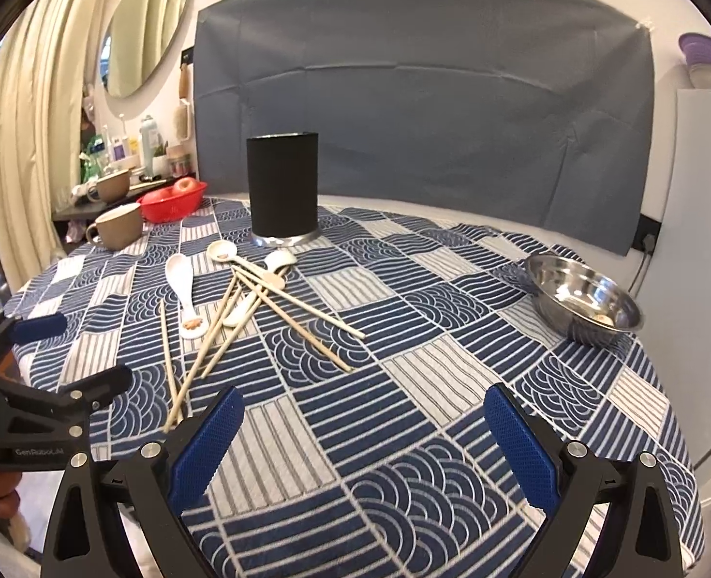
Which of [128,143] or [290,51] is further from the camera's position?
[128,143]

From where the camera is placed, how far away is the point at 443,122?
1.693 feet

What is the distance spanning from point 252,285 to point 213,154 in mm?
628

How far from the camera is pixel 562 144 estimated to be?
444mm

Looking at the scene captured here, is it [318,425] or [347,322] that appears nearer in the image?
[318,425]

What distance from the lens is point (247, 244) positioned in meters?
0.431

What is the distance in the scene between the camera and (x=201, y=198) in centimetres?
60.9

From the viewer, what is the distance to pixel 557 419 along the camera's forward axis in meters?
0.170

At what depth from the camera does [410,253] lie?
16.22 inches

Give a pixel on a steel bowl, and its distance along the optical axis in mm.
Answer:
(583, 296), 292 mm

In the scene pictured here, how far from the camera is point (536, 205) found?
528mm

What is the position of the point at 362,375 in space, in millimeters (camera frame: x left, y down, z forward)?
(-5, 64, 216)

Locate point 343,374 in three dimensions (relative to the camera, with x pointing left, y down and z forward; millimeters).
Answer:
(9, 64, 217)

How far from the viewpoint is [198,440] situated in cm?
7.2

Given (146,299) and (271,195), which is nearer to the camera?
(146,299)

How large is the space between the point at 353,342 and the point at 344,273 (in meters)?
0.124

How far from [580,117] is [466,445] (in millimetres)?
638

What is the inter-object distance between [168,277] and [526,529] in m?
0.404
